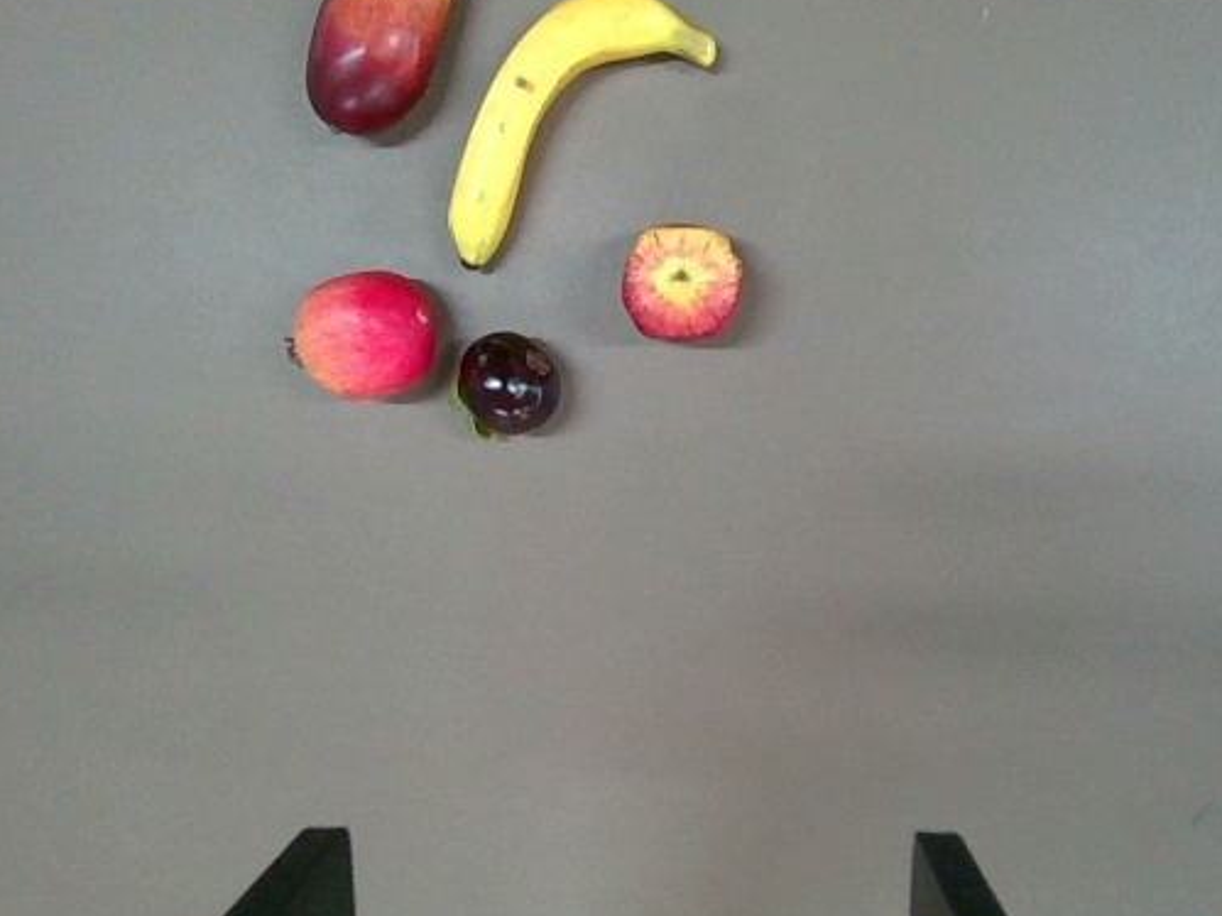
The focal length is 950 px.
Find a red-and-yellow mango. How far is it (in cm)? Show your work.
Position in the image: (383, 20)
Edges: (321, 6), (439, 46)
Apparent size = √((439 − 321)² + (46 − 6)²) = 125 px
Actual size ≈ 6.4 cm
Distance = focal length × actual size / apparent size = 950 × 6.4 / 125 = 48.6 cm
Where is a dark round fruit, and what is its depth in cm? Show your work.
Position in the image: (508, 383)
Edges: (508, 331), (508, 437)
Apparent size = 437 − 331 = 106 px
Actual size ≈ 6.1 cm
Distance = focal length × actual size / apparent size = 950 × 6.1 / 106 = 54.7 cm
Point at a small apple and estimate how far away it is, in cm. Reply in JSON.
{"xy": [686, 282], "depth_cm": 52.1}
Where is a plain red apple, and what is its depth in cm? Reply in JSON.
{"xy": [368, 334], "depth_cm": 52.7}
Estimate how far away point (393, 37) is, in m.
0.52
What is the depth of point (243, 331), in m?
0.60
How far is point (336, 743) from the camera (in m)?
0.65
